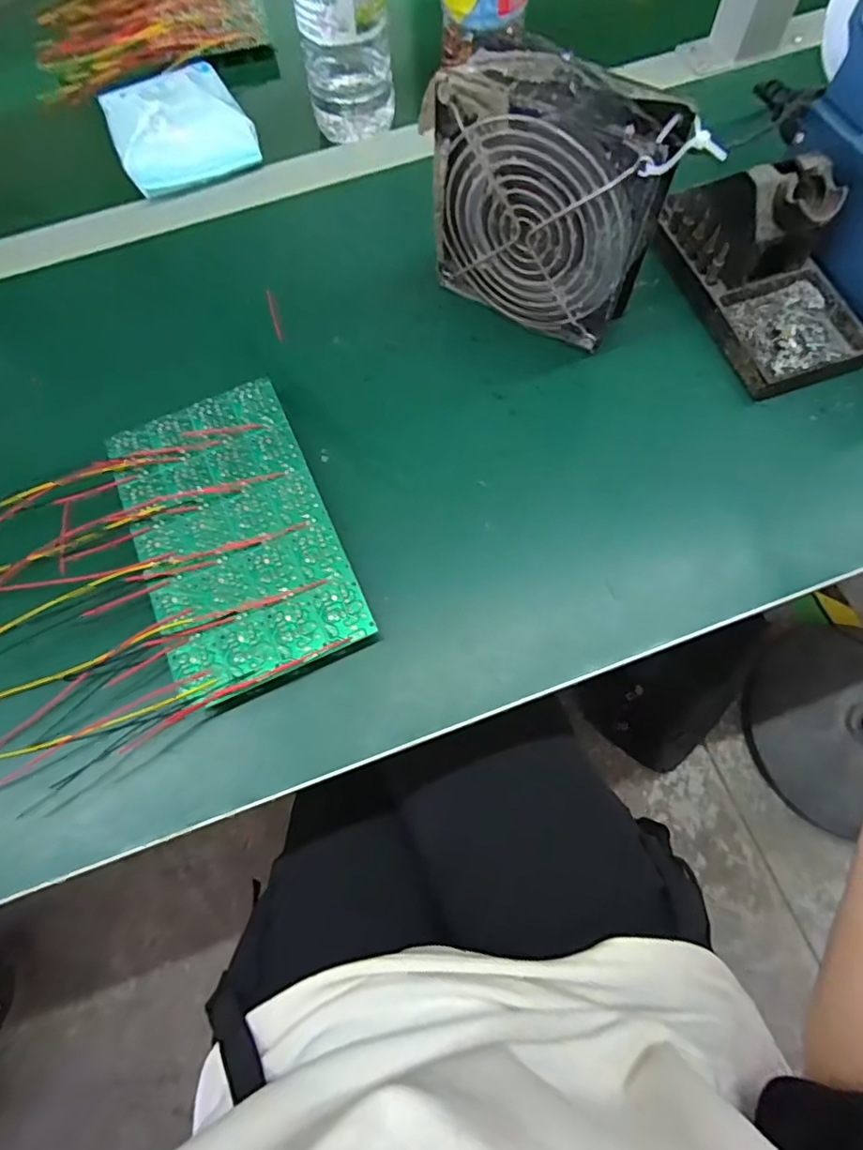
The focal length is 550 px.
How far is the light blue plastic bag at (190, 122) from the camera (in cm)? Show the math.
Opposite edges: (120, 164), (250, 119)
True size ≈ 10.3 cm
Size in pixels = sqrt((250 - 120)^2 + (164 - 119)^2) = 138 px
Depth = focal length * true size / size in pixels = 550 * 10.3 / 138 = 41.1 cm
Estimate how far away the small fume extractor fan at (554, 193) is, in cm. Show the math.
Opposite edges: (418, 121), (653, 236)
True size ≈ 14.6 cm
Size in pixels = sqrt((653 - 418)^2 + (236 - 121)^2) = 262 px
Depth = focal length * true size / size in pixels = 550 * 14.6 / 262 = 30.6 cm
